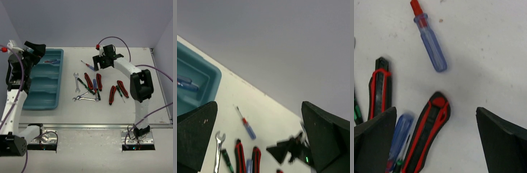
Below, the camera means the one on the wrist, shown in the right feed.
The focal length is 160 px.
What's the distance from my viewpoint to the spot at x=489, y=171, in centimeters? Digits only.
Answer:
11.3
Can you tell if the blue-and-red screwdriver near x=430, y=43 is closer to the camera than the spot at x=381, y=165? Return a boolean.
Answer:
false
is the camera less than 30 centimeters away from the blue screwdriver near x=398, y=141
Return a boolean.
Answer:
true
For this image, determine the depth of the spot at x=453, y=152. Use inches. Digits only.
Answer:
9.6
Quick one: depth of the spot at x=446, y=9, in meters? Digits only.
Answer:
0.219
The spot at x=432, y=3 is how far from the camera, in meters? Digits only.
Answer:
0.220
